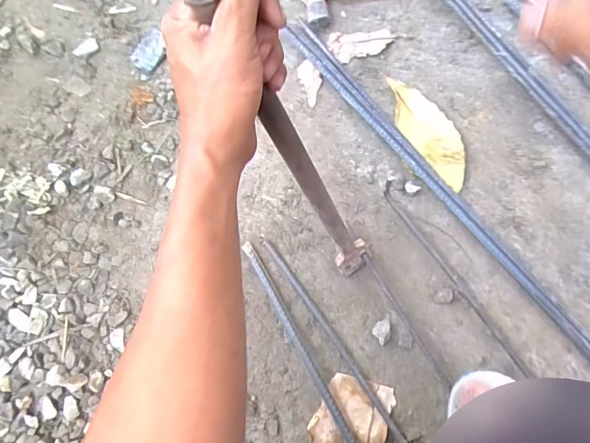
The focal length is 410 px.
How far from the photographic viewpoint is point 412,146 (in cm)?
62.2

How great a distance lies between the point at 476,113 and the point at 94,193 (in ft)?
1.930

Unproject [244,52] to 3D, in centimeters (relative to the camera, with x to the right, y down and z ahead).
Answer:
(-3.1, -10.1, 25.1)

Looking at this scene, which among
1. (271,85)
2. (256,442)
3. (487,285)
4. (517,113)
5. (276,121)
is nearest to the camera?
(271,85)

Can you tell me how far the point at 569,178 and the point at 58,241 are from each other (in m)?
0.750

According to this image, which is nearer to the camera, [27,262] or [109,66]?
[27,262]

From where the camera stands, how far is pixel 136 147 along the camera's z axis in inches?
24.86

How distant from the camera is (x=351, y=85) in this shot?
0.645 m

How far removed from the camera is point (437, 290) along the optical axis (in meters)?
0.576

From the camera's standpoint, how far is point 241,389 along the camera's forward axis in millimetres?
238

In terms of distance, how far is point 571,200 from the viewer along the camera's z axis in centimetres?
61.4

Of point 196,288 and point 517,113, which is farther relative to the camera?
point 517,113

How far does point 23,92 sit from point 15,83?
21mm

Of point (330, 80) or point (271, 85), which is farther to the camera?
point (330, 80)

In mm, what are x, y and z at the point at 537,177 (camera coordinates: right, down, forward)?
(360, -63, 631)

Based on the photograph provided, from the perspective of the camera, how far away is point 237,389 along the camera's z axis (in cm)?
23.4

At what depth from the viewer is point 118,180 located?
60.7cm

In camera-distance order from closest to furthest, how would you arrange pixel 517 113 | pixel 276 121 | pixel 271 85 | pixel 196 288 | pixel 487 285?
pixel 196 288 < pixel 271 85 < pixel 276 121 < pixel 487 285 < pixel 517 113

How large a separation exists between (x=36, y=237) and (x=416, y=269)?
1.783 ft

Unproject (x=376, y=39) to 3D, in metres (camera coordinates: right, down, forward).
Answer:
(0.133, -0.296, 0.696)

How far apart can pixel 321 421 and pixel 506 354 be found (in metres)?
0.265

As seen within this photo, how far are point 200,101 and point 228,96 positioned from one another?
18 millimetres

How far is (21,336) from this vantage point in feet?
1.724
